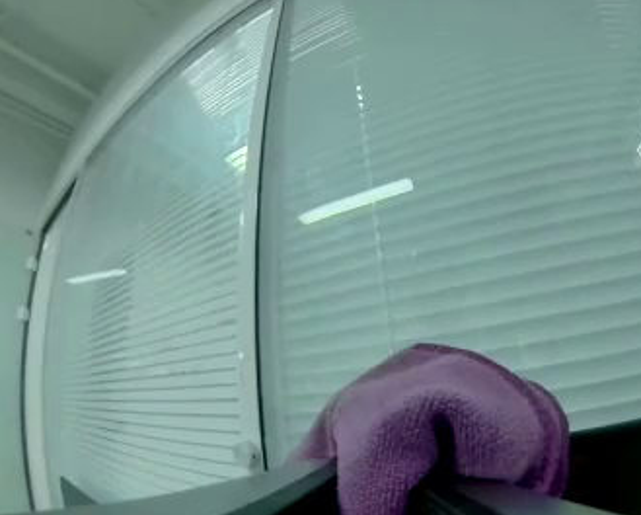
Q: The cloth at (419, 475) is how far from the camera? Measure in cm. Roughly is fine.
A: Depth: 7 cm.
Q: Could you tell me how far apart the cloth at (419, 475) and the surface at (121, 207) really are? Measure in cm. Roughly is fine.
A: They're about 99 cm apart.
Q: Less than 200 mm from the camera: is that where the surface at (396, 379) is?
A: Yep
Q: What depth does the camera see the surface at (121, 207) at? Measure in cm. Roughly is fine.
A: Roughly 81 cm.
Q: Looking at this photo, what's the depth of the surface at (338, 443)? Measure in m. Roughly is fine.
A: That's 0.08 m.
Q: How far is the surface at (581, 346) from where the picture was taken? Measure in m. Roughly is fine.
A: The camera is 0.19 m from the surface at (581, 346).
